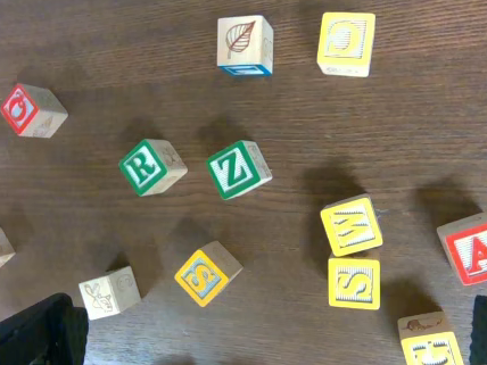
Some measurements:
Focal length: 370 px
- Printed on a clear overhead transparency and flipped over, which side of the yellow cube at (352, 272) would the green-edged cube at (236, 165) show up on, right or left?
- right
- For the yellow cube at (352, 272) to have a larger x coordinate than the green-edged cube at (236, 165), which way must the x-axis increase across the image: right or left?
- right
